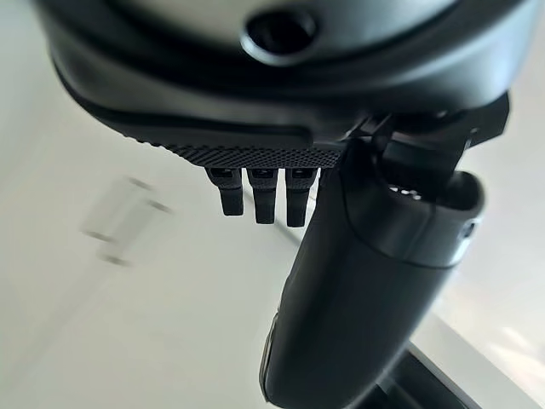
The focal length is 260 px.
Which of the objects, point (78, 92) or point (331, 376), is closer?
point (78, 92)

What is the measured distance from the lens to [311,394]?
0.297 ft

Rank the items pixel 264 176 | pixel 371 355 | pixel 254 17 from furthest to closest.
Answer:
1. pixel 264 176
2. pixel 371 355
3. pixel 254 17

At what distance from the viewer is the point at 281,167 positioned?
9.1 centimetres

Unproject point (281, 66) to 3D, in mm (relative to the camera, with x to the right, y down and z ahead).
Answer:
(-1, -28, 49)

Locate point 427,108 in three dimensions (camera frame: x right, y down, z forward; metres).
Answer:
(0.030, -0.022, 0.055)

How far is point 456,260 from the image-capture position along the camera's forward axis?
0.06 meters

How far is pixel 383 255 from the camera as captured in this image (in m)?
0.06

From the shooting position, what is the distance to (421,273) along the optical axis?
0.06 m

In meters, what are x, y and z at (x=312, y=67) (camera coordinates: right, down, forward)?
(0.005, -0.027, 0.049)

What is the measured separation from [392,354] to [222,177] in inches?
3.95

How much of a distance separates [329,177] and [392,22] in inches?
1.29

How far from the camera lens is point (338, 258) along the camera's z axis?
0.219ft

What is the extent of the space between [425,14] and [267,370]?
0.11m

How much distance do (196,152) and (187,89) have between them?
2.7cm

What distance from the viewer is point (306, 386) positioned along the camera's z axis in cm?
8.9

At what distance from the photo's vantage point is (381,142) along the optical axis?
0.198 feet

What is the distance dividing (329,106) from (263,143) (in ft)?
0.07

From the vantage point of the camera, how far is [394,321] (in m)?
0.07

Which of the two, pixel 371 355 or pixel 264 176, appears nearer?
pixel 371 355

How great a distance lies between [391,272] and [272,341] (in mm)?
55

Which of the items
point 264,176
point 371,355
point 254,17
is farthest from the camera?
point 264,176

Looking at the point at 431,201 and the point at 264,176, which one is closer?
the point at 431,201
